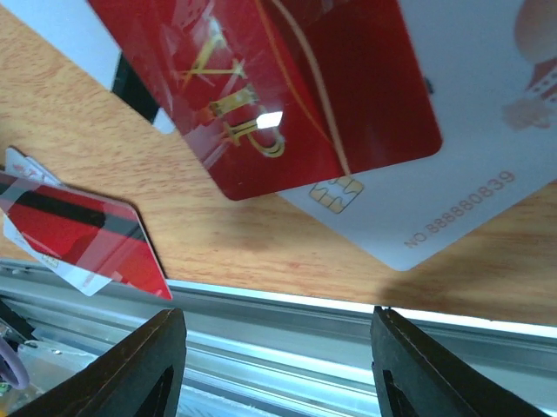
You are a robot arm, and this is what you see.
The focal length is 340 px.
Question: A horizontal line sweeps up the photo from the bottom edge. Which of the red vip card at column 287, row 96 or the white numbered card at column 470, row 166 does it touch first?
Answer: the white numbered card

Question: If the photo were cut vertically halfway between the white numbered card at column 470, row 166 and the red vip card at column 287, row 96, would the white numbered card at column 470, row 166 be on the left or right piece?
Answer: right

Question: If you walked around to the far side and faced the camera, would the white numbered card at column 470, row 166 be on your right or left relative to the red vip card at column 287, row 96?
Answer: left

